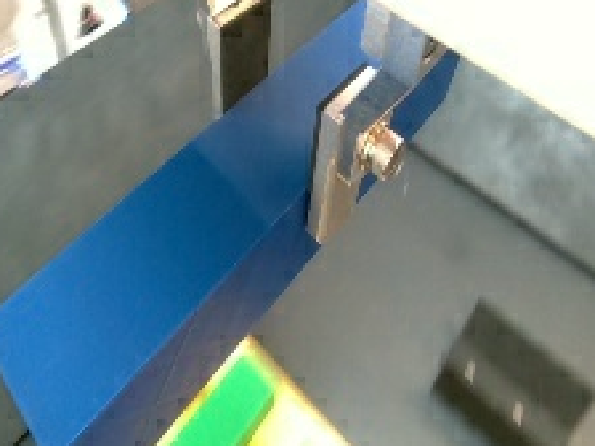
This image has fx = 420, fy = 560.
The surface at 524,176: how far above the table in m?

Around 0.034 meters

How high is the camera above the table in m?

Around 0.400 meters

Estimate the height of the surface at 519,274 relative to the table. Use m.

Around 0.000 meters

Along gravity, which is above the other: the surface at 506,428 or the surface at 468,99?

The surface at 468,99

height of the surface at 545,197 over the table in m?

Around 0.030 meters

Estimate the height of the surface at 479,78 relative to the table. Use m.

Around 0.079 meters

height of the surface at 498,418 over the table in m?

Around 0.037 meters

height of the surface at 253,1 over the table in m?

Around 0.324 meters

